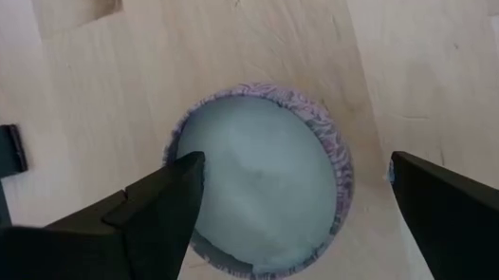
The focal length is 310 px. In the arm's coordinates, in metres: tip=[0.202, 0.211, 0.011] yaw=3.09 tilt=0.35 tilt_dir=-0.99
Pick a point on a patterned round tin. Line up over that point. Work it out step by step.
Patterned round tin: pixel (260, 179)
Where the gripper would land: (297, 163)
Gap right in the picture ≈ -0.010 m
Gap up in the picture ≈ -0.002 m
Picture right, in the arm's axes = (cos(yaw), sin(yaw)) = (cos(3.09), sin(3.09)) = (-0.999, 0.052)
Picture up, in the arm's axes = (-sin(yaw), cos(yaw)) = (-0.052, -0.999)
Move = gap right * picture right + gap up * picture up = -0.010 * (-0.999, 0.052) + (-0.002) * (-0.052, -0.999) = (0.010, 0.001) m
Target = tip + move = (0.202, 0.211) + (0.010, 0.001) = (0.212, 0.212) m
Length of the move = sqrt(0.010^2 + 0.001^2) = 0.010 m
Lined up before the move (within 0.02 m)? 0.010 < 0.02, so yes
